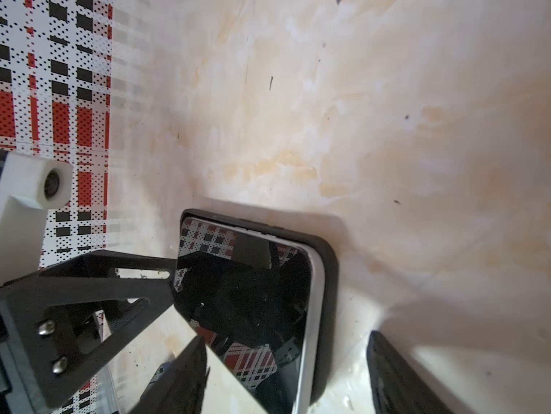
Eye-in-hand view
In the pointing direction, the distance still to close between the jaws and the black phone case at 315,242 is 3.0cm.
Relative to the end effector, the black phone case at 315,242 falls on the right.
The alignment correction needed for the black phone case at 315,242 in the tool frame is 1.5cm right and 2.7cm up.
